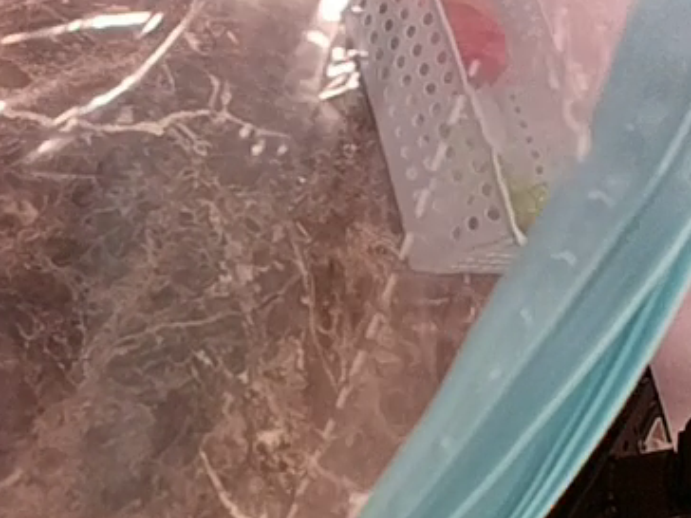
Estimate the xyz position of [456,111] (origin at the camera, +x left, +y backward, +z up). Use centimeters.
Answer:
(-7.1, -40.4, 9.4)

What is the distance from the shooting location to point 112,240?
0.883 feet

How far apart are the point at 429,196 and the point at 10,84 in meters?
0.25

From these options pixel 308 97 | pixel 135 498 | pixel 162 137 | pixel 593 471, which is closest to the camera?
pixel 135 498

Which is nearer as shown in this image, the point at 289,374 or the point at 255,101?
the point at 289,374

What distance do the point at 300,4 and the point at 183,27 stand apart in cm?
11.3

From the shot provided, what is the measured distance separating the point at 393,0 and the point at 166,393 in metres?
0.30

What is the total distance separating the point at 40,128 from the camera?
26.0cm

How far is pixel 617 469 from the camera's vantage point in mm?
503

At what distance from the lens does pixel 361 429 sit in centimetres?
33.6

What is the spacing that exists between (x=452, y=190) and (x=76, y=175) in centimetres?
22.9

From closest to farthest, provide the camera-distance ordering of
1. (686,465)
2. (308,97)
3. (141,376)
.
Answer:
1. (141,376)
2. (308,97)
3. (686,465)

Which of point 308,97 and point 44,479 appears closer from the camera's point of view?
point 44,479

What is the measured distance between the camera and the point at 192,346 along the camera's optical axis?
0.918 feet

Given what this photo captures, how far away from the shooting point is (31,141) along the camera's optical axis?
255 millimetres

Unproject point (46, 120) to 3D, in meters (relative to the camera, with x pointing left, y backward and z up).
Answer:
(0.130, -0.264, 0.064)

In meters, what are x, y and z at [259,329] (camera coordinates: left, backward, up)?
(0.041, -0.309, -0.034)

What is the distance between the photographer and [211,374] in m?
0.28

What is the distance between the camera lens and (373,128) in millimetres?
434

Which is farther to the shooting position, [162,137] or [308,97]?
[308,97]

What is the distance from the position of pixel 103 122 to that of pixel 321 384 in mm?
168

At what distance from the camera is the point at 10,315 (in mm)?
225

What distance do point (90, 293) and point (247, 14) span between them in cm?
21.7
